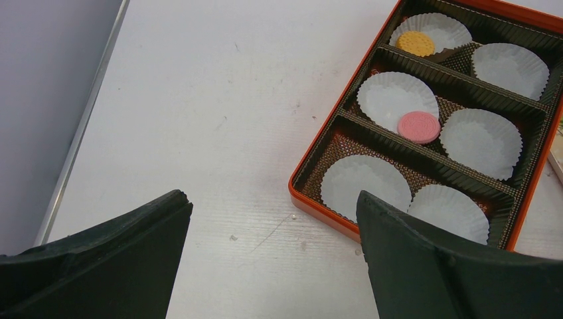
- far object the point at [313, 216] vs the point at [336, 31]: The point at [336, 31].
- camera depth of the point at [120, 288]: 8.7 cm.
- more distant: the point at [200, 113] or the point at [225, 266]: The point at [200, 113].
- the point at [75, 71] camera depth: 42.8 cm.
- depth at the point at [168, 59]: 42.0 cm.
